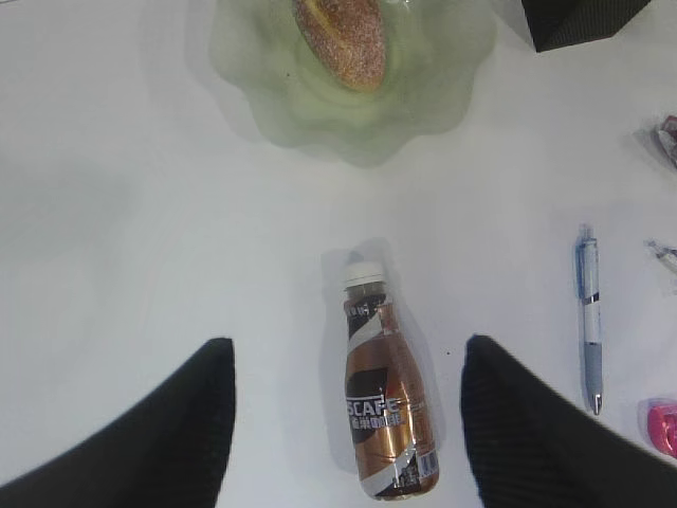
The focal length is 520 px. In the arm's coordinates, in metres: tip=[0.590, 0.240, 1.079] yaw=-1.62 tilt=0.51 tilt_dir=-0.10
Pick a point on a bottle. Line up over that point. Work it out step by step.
Bottle: pixel (388, 418)
Going straight down, the gripper lands at: (329, 330)
Error right in the image ≈ 0.041 m
Error up in the image ≈ -0.057 m
Image right, in the arm's axes = (cos(yaw), sin(yaw)) = (cos(-1.62), sin(-1.62)) = (-0.049, -0.999)
Image up, in the arm's axes = (-sin(yaw), cos(yaw)) = (0.999, -0.049)
Move = error right × image right + error up × image up = 0.041 × (-0.049, -0.999) + (-0.057) × (0.999, -0.049) = (-0.059, -0.038) m
Target = tip + move = (0.590, 0.240) + (-0.059, -0.038) = (0.531, 0.202) m
Distance to move = √((-0.059)² + (-0.038)²) = 0.070 m
Lined up before moving (within 0.02 m)? 0.070 ≥ 0.02, so no
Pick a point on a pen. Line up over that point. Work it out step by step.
Pen: pixel (588, 258)
Going straight down, the gripper lands at: (329, 330)
Error right in the image ≈ 0.208 m
Error up in the image ≈ 0.060 m
Image right, in the arm's axes = (cos(yaw), sin(yaw)) = (cos(-1.62), sin(-1.62)) = (-0.049, -0.999)
Image up, in the arm's axes = (-sin(yaw), cos(yaw)) = (0.999, -0.049)
Move = error right × image right + error up × image up = 0.208 × (-0.049, -0.999) + 0.060 × (0.999, -0.049) = (0.050, -0.211) m
Target = tip + move = (0.590, 0.240) + (0.050, -0.211) = (0.640, 0.029) m
Distance to move = √(0.050² + (-0.211)²) = 0.217 m
Lined up before moving (within 0.02 m)? 0.217 ≥ 0.02, so no
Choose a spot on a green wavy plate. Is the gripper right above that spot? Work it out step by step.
Green wavy plate: pixel (440, 39)
Going straight down, the gripper lands at: (329, 330)
Error right in the image ≈ 0.089 m
Error up in the image ≈ 0.243 m
Image right, in the arm's axes = (cos(yaw), sin(yaw)) = (cos(-1.62), sin(-1.62)) = (-0.049, -0.999)
Image up, in the arm's axes = (-sin(yaw), cos(yaw)) = (0.999, -0.049)
Move = error right × image right + error up × image up = 0.089 × (-0.049, -0.999) + 0.243 × (0.999, -0.049) = (0.238, -0.101) m
Target = tip + move = (0.590, 0.240) + (0.238, -0.101) = (0.828, 0.139) m
Distance to move = √(0.238² + (-0.101)²) = 0.259 m
Lined up (within 0.02 m)? 0.259 ≥ 0.02, so no
